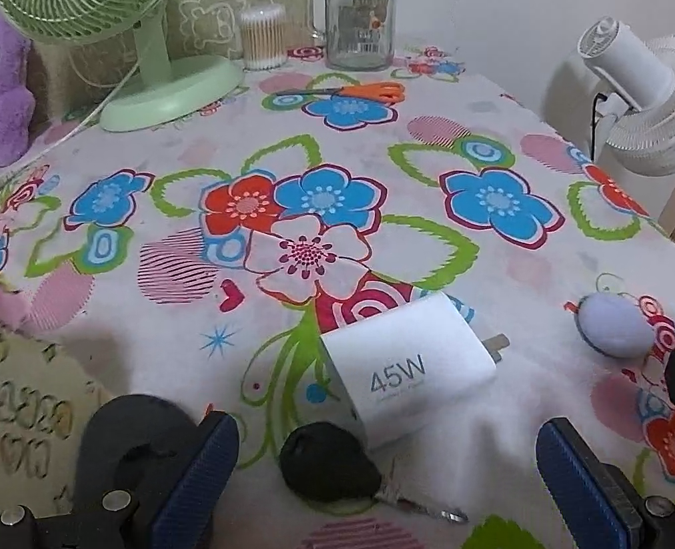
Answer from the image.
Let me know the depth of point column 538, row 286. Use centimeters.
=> around 19.9 centimeters
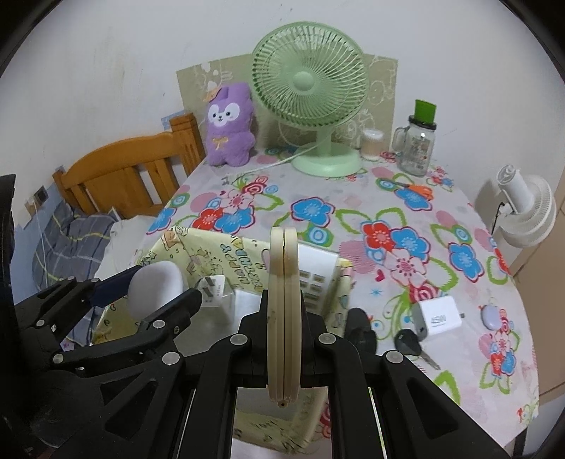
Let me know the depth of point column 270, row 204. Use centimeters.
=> around 39.2 centimeters
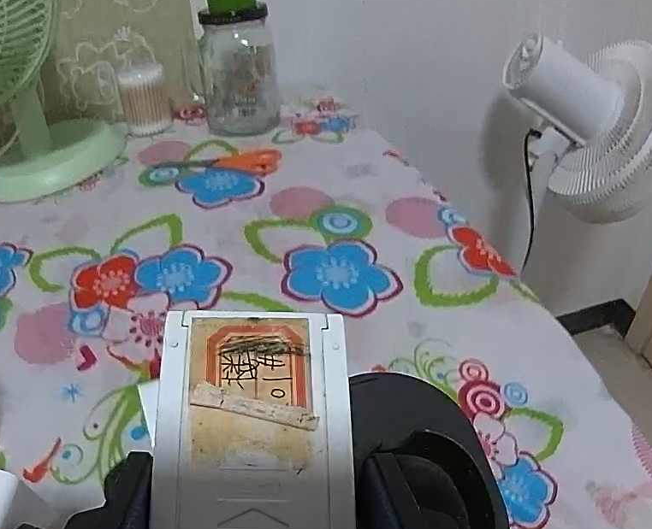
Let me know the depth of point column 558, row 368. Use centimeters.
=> around 29.2 centimeters
